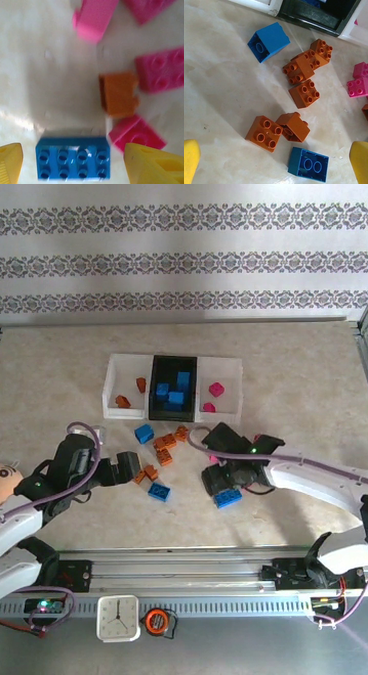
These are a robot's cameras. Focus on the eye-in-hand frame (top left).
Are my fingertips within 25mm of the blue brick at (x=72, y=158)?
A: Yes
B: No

B: No

